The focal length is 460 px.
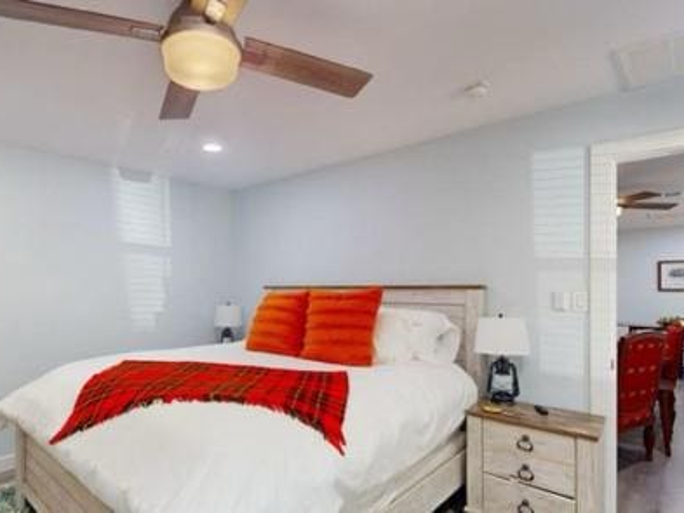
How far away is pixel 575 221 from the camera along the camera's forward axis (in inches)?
105

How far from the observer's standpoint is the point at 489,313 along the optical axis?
295 centimetres

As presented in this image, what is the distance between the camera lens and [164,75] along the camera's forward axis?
2146 mm

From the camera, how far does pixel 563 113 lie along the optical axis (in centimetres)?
276

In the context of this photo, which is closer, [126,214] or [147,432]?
[147,432]

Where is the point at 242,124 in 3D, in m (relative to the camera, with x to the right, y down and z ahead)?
(-0.64, -0.84, 2.83)

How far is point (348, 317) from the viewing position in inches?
113

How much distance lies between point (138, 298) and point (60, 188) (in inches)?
42.8

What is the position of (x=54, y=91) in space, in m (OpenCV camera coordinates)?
(-1.52, -0.87, 2.22)

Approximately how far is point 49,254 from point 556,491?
11.4 ft

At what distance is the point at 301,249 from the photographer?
4098mm

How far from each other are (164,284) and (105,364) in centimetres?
166

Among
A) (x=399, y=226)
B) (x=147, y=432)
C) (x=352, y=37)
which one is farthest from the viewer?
(x=399, y=226)

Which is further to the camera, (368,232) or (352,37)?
(368,232)

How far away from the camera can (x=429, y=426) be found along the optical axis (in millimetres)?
2150

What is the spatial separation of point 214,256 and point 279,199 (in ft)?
2.90

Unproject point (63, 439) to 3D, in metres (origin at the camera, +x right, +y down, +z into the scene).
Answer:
(-1.11, 0.73, 1.68)

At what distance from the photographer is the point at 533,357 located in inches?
110

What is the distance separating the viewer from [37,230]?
10.2 feet

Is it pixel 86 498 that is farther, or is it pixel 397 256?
pixel 397 256

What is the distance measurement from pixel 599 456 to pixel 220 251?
3441 millimetres

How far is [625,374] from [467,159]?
1.79 metres

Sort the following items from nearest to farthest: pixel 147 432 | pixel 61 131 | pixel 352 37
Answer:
1. pixel 147 432
2. pixel 352 37
3. pixel 61 131
